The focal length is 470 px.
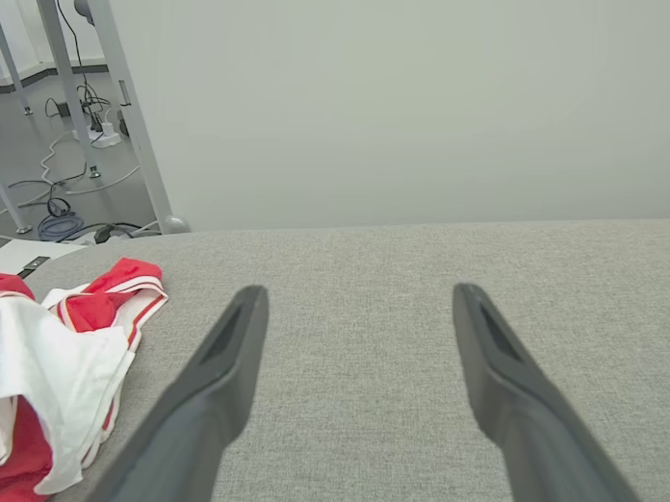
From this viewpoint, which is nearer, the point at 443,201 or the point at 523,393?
the point at 523,393

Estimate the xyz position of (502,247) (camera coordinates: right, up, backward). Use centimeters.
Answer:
(14.7, 0.3, -41.0)

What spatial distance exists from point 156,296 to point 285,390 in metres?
0.15

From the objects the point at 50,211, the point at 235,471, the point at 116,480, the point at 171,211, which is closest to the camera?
the point at 116,480

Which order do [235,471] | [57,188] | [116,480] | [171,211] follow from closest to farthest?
[116,480], [235,471], [171,211], [57,188]

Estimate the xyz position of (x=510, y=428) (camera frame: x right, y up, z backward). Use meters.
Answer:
(0.028, -0.028, -0.073)

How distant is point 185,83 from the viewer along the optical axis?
2.069 ft

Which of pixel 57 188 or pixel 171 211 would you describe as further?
pixel 57 188

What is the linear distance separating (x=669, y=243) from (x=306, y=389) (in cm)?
34.2

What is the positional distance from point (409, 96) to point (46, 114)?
2.19 metres

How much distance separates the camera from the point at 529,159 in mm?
636

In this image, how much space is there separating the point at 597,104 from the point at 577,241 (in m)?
0.27

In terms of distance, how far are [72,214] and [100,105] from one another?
1.02m

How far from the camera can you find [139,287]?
0.36 meters

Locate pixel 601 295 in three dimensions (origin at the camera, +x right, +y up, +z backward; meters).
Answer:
(0.194, -0.033, -0.338)

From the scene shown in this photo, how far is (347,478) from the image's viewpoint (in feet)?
0.78

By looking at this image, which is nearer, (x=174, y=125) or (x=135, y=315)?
(x=135, y=315)

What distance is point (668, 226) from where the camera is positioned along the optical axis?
43.6 cm

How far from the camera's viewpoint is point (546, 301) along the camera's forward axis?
0.34 metres

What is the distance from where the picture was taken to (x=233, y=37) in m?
0.59

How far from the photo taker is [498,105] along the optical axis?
1.970 feet

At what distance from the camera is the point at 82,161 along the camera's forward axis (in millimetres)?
1711

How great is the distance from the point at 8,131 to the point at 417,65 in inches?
84.16
